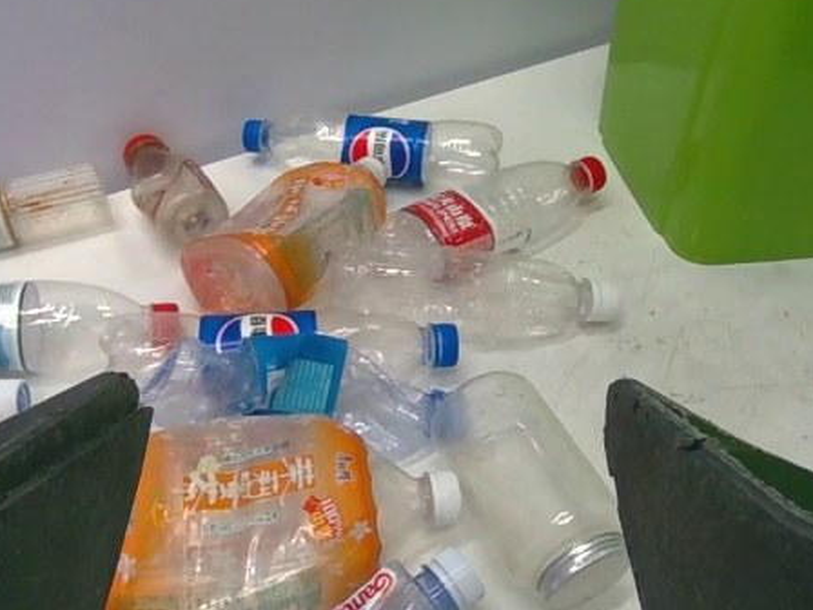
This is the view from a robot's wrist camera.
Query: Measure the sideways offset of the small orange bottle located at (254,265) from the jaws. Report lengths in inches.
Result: Left by 3.7 inches
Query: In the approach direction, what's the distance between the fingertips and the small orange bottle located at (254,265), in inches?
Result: 10.7 inches
